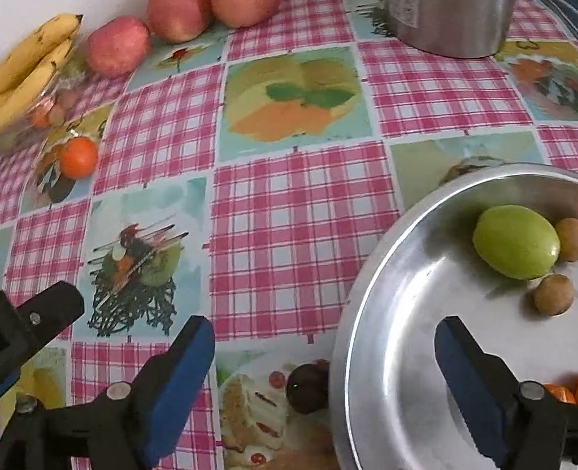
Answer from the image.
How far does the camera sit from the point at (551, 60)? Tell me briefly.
22 cm.
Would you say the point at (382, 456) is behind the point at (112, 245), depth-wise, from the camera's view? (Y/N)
N
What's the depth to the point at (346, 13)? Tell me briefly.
About 30 cm from the camera.
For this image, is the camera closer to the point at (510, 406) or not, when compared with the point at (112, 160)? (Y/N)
Y
